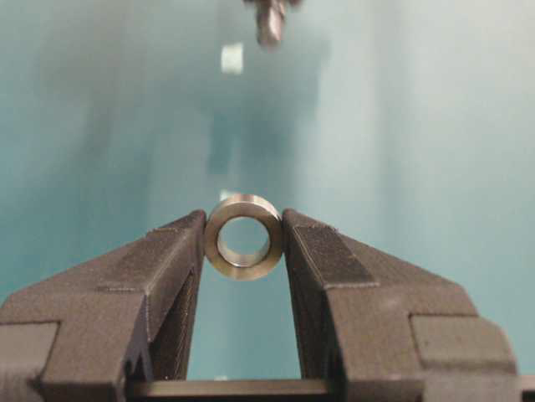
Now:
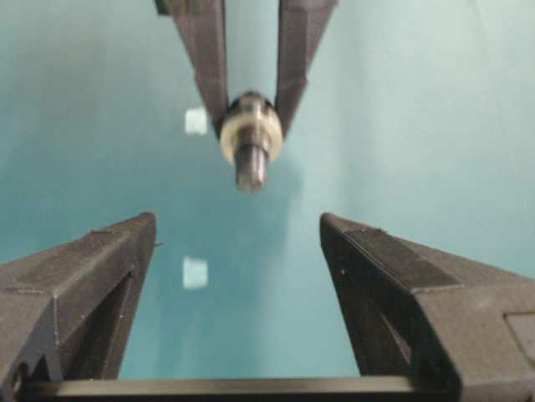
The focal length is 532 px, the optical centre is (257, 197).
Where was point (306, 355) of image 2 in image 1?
hidden
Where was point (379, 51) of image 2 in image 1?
out of view
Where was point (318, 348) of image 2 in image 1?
hidden
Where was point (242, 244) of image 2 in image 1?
[272, 175]
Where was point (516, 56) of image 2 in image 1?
out of view
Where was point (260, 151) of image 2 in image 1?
moved
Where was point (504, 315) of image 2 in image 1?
on the gripper
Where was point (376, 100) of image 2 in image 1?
[407, 42]
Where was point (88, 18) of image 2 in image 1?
out of view
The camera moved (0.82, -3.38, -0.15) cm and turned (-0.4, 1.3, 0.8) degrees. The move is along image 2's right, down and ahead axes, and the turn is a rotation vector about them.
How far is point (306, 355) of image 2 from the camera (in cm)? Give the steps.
Match in image 1: hidden, so can't triangulate
Depth ≈ 24.0 cm
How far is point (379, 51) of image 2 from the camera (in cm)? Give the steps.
Match in image 1: out of view, so can't triangulate
Depth ≈ 30.1 cm
